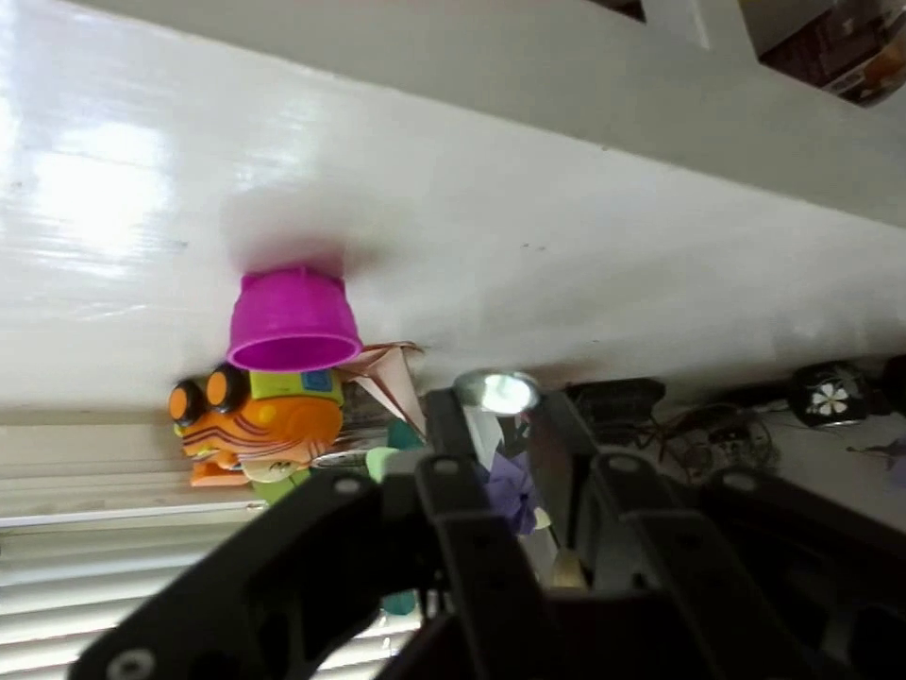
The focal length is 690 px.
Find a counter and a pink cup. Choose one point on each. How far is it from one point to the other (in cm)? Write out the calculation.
Counter: at (1, 313), depth ≈ 31.0 cm
Pink cup: at (293, 313), depth ≈ 28.0 cm
Offset in the image plane ≈ 13.4 cm
Depth offset = 31.0 − 28.0 = 3.0 cm
Distance = √(offset in the image plane² + depth offset²) = √(13.4² + 3.0²) = 13.7 cm
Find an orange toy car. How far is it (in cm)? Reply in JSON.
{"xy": [279, 426], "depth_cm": 41.9}
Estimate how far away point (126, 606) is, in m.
0.540
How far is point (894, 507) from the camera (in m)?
0.771
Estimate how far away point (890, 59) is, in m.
0.696
